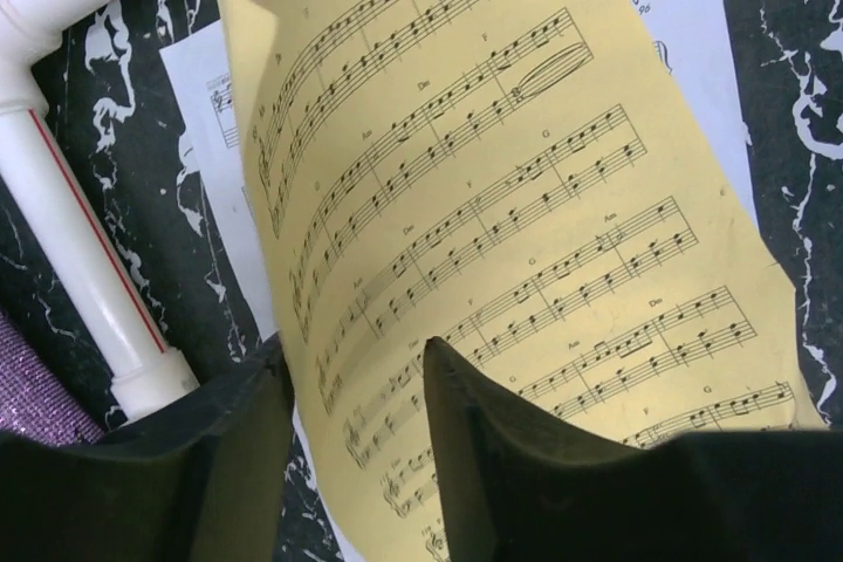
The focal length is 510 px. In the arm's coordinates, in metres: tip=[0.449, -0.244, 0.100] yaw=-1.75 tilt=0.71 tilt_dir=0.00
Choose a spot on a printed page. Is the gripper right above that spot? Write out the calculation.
Printed page: pixel (493, 198)
Going straight down, the gripper lands at: (384, 296)
Error right in the image ≈ 0.044 m
Error up in the image ≈ 0.043 m
Image right, in the arm's axes = (cos(yaw), sin(yaw)) = (cos(-1.75), sin(-1.75)) = (-0.178, -0.984)
Image up, in the arm's axes = (-sin(yaw), cos(yaw)) = (0.984, -0.178)
Move = error right × image right + error up × image up = 0.044 × (-0.178, -0.984) + 0.043 × (0.984, -0.178) = (0.034, -0.051) m
Target = tip + move = (0.449, -0.244) + (0.034, -0.051) = (0.483, -0.295) m
Distance to move = √(0.034² + (-0.051)²) = 0.061 m
Lined up (within 0.02 m)? 0.061 ≥ 0.02, so no
